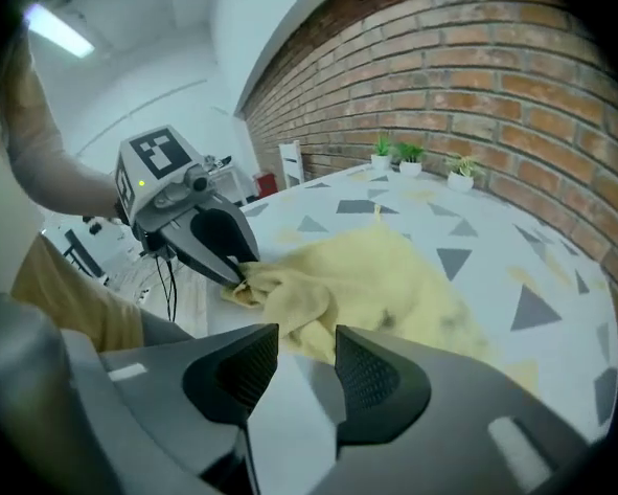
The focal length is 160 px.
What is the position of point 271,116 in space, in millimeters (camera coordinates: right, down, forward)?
(-313, -1109, 1088)

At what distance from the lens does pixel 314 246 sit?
0.723ft

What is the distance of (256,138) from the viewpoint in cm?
170.0

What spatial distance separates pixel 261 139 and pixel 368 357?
2.063 meters

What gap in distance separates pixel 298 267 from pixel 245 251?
7.0 centimetres

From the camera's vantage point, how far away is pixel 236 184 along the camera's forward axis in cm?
199.0

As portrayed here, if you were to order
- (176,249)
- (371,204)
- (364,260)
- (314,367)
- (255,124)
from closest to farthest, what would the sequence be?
(314,367) → (176,249) → (364,260) → (371,204) → (255,124)

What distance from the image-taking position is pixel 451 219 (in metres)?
0.214

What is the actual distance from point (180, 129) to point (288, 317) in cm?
279.7

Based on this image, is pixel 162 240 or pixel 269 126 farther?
pixel 269 126

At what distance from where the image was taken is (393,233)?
215 mm

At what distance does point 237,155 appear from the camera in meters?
2.027

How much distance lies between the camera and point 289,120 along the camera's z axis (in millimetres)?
906

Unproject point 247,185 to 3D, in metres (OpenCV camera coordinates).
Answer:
(-0.976, -0.984, 2.306)

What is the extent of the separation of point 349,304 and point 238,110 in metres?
2.575

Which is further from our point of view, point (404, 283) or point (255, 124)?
point (255, 124)

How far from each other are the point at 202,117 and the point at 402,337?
283.4 centimetres

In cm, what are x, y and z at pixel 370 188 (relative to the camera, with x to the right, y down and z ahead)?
(14.9, -14.1, 35.3)

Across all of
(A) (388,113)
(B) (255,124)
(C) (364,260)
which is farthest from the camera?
(B) (255,124)

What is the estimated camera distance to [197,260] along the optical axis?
0.135m

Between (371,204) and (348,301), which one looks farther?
(371,204)

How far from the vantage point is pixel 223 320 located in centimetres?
15.7

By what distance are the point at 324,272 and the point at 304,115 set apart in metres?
0.956
